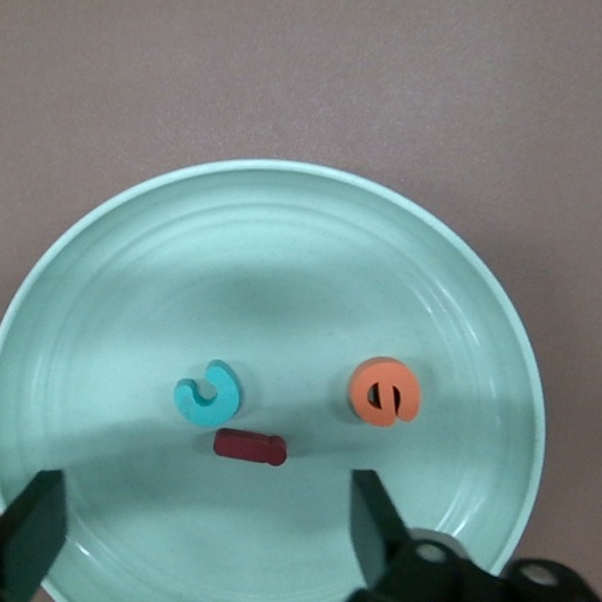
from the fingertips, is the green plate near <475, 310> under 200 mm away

yes

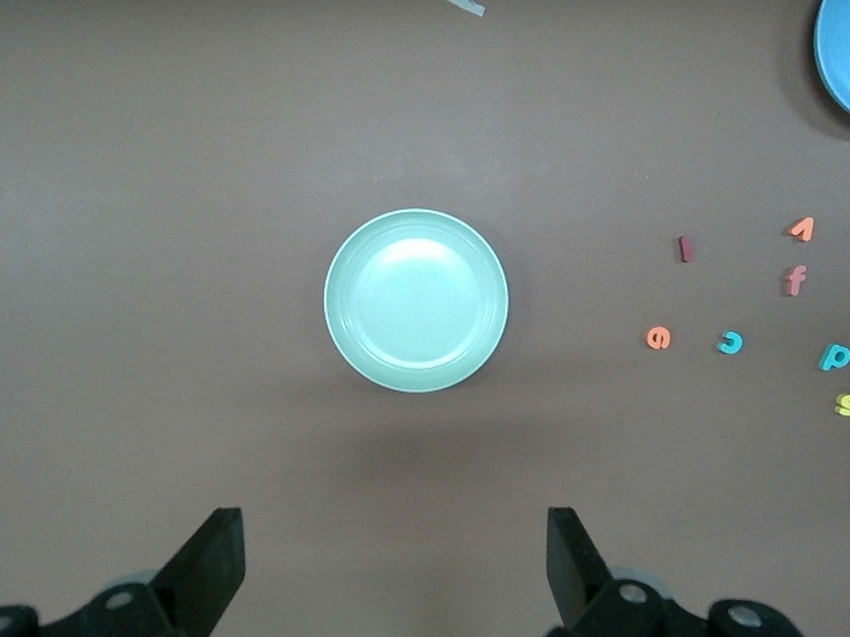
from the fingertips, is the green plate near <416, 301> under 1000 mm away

yes

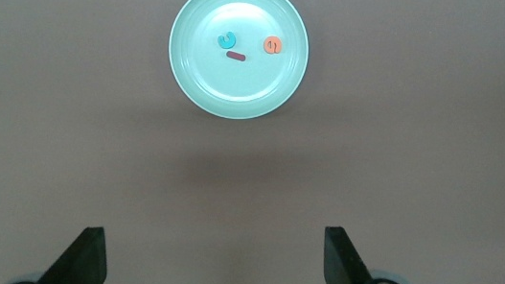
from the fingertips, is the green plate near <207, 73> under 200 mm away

no

